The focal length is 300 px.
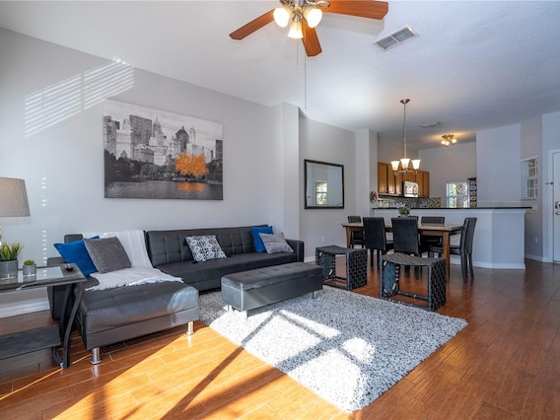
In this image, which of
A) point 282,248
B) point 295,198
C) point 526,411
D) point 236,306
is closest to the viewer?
point 526,411

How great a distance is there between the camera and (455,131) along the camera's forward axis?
7179 millimetres

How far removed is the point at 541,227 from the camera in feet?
19.7

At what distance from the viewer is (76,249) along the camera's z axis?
122 inches

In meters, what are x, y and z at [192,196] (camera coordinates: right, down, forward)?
(-1.32, -0.20, 4.54)

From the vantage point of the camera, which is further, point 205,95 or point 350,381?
point 205,95

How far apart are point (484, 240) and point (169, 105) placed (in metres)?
5.95

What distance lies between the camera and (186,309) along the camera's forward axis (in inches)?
102

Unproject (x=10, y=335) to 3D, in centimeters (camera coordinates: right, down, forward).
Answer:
(-203, 95, 226)

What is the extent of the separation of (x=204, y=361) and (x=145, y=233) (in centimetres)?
226

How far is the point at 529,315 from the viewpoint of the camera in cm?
300

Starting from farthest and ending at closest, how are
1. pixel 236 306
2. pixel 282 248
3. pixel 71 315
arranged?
pixel 282 248, pixel 236 306, pixel 71 315

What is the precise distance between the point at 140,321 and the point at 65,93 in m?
2.90

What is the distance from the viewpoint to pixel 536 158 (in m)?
6.12

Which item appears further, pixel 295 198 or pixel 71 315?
pixel 295 198

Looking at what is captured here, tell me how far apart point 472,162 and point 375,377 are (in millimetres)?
8356

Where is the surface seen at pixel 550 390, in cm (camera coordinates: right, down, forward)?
(164, 110, 180)

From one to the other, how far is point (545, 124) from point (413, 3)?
204 inches

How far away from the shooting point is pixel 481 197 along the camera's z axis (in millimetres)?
7283

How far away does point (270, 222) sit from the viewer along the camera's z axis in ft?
18.0

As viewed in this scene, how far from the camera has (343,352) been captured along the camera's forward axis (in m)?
2.24

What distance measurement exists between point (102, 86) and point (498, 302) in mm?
5454

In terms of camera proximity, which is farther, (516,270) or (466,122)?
(466,122)
